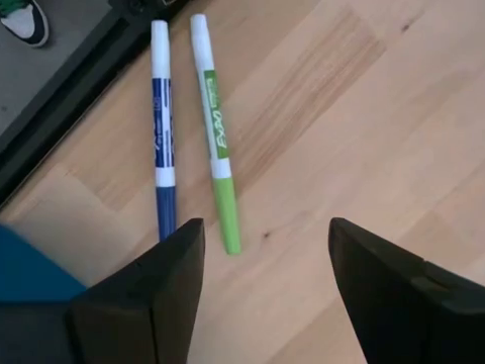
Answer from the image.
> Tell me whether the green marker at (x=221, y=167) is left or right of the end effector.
Left
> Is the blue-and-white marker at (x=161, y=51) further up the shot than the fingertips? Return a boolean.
True
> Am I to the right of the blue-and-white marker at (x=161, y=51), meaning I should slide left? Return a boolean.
True
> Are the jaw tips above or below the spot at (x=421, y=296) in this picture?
Above
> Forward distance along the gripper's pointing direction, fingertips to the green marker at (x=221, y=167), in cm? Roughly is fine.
About 9 centimetres
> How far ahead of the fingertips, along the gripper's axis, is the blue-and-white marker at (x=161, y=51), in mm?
About 97 millimetres
